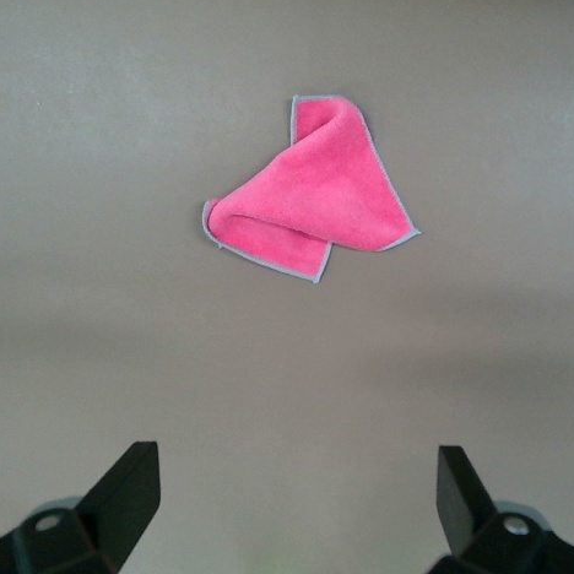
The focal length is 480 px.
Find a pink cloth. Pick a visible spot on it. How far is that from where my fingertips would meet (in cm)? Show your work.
Where the fingertips would meet: at (303, 454), depth: about 16.4 cm
Pink cloth: at (324, 193), depth: about 54.1 cm
Forward = object depth - fingertip depth = 54.1 - 16.4 = 37.7 cm
Right of the fingertips: about 0.0 cm
Down from the fingertips: about -16.0 cm
Total distance = sqrt(forward^2 + right^2 + down^2) = sqrt(37.7^2 + 0.0^2 + (-16.0)^2) = 41.0 cm
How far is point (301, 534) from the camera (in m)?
0.642
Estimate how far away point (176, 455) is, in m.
0.615
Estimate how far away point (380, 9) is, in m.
0.505
